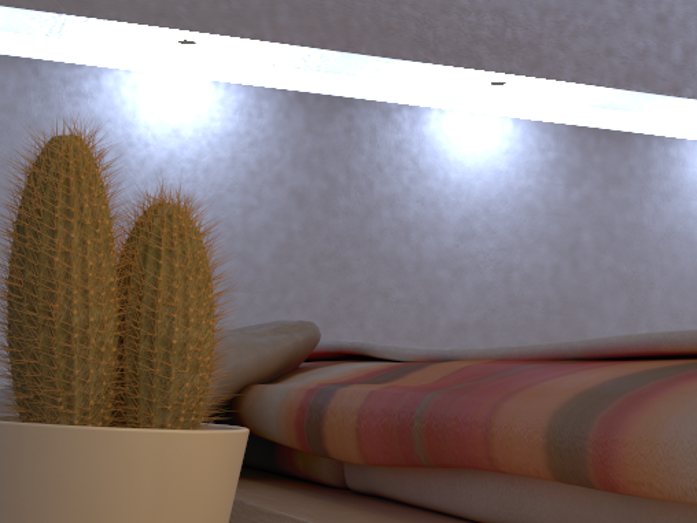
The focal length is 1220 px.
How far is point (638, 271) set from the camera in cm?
392

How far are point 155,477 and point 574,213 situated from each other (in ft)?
11.2

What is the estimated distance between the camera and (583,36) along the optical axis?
12.0 ft

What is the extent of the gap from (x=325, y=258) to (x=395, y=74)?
0.57 meters

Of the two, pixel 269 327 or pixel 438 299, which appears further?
pixel 438 299

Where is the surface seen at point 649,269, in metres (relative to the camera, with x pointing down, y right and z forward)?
(0.03, 0.94, 3.94)

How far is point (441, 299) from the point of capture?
3638mm

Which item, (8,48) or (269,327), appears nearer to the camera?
(269,327)

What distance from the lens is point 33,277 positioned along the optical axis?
1.85ft

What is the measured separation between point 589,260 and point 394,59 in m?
0.94

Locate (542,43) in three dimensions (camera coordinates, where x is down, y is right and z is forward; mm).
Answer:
(-627, 553, 3586)

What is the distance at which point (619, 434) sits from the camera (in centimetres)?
73

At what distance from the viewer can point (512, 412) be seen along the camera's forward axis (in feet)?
2.76

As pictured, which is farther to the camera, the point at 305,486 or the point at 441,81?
the point at 441,81

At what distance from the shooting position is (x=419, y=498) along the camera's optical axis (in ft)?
3.42

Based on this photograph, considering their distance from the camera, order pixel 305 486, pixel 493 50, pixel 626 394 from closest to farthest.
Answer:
pixel 626 394 → pixel 305 486 → pixel 493 50

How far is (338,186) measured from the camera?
3.54 meters

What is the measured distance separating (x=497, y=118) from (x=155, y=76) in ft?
3.51

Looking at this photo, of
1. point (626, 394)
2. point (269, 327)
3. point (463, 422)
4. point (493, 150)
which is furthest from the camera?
point (493, 150)

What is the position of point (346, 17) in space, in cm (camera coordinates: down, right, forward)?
(-67, -1, 334)

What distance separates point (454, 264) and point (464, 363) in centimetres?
255

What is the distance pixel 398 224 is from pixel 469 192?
0.26 metres

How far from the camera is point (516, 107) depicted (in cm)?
379
